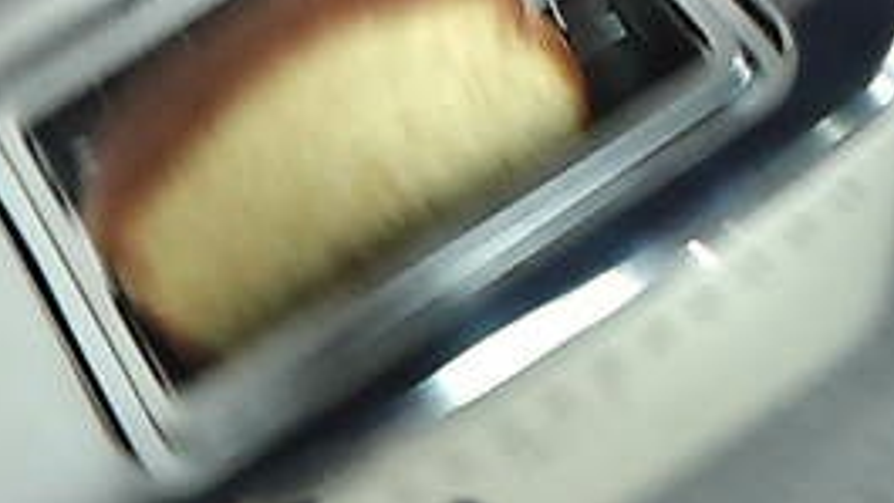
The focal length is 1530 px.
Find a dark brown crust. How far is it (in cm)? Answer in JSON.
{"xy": [173, 102], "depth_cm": 31.8}
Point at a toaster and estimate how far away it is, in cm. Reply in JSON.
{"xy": [565, 349], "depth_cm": 32.0}
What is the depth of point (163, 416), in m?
0.325
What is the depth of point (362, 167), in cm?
32.4
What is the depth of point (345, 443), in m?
0.316
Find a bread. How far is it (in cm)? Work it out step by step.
Position in the image: (376, 89)
Opposite edges: (102, 255), (521, 2)
Span in pixels = √((521 - 102)² + (255 - 2)²) = 489 px
True span ≈ 10.4 cm
Depth = focal length × true span / span in pixels = 1530 × 10.4 / 489 = 32.5 cm
